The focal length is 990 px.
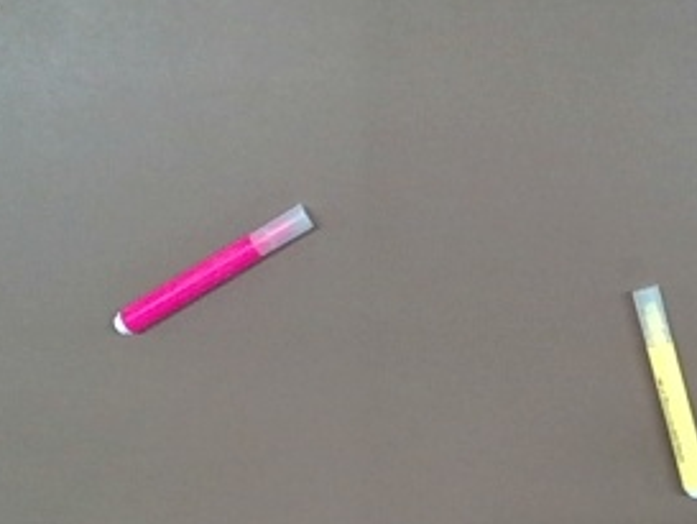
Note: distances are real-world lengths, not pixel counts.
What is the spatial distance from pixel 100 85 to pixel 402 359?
24.0 cm

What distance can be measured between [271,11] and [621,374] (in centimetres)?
29.7

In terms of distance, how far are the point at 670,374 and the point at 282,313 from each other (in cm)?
23.6

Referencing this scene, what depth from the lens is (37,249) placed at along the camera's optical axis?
0.608 metres

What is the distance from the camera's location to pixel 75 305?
1.995ft

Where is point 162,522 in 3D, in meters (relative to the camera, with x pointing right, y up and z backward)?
(-0.116, -0.163, -0.613)

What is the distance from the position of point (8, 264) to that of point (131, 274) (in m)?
0.075

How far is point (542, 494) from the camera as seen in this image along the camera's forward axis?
0.595 meters

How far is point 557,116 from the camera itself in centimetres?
58.0

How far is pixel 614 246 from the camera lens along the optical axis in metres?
0.583

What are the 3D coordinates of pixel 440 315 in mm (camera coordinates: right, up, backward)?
(56, -33, -593)

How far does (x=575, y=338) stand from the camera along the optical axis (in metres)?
0.588

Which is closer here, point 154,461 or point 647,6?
point 647,6

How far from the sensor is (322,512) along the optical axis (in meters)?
0.605

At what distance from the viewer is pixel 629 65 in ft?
1.888

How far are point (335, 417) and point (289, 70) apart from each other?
0.208m

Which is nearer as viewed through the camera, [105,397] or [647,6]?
[647,6]

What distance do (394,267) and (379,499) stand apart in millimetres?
144

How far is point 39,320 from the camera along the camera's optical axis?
61.0 cm

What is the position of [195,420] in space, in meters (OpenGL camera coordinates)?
(-0.094, -0.098, -0.607)
